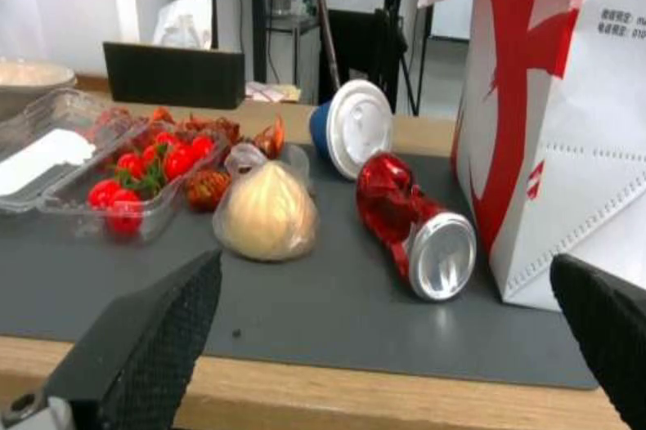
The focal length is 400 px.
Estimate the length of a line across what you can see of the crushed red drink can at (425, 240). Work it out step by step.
Actual span ≈ 13.8 cm
Opposite edges: (359, 174), (467, 282)
Span in the image = √((467 - 359)² + (282 - 174)²) = 153 px
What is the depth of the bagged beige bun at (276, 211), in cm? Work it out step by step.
Actual span ≈ 8.0 cm
Opposite edges: (221, 241), (308, 195)
Span in the image = √((308 - 221)² + (241 - 195)²) = 98 px
Depth = focal length × actual span / span in the image = 400 × 8.0 / 98 = 32.7 cm
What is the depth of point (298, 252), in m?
0.34
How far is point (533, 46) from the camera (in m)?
0.28
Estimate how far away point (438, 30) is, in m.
2.56
